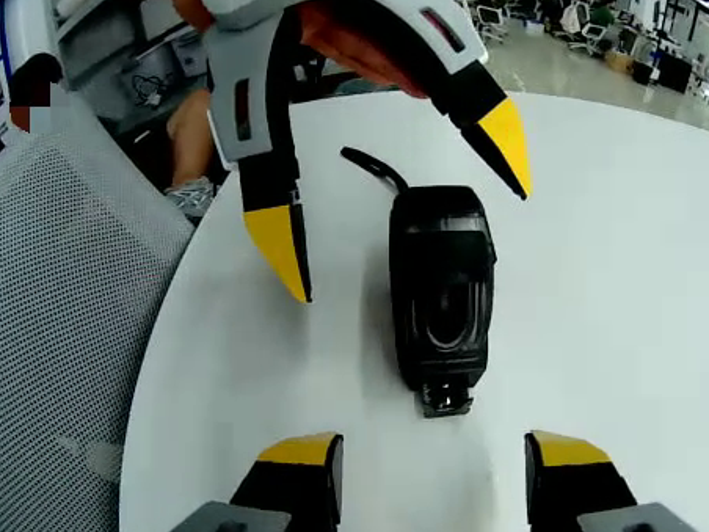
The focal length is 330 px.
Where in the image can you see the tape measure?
(443,287)

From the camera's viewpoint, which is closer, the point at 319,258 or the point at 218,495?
the point at 218,495

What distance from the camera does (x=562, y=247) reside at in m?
0.210

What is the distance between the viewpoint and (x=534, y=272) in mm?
201

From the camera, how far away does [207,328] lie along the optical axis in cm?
21.9

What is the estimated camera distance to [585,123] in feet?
1.095

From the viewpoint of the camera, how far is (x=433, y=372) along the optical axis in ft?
0.464

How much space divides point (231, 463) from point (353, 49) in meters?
0.222

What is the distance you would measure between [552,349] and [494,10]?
4640 millimetres

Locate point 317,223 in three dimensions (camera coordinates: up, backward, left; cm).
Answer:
(3.4, -26.8, 3.0)

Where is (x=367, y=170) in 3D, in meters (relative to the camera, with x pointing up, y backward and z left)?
(0.090, -0.306, -0.010)

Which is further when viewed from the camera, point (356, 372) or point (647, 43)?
point (647, 43)

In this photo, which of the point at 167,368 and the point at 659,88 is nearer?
the point at 167,368

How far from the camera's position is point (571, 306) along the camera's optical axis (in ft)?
0.584

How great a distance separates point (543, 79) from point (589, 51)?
196.8 centimetres

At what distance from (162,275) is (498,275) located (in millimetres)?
287

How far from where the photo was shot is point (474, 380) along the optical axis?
141 mm

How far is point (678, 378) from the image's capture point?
0.125 meters
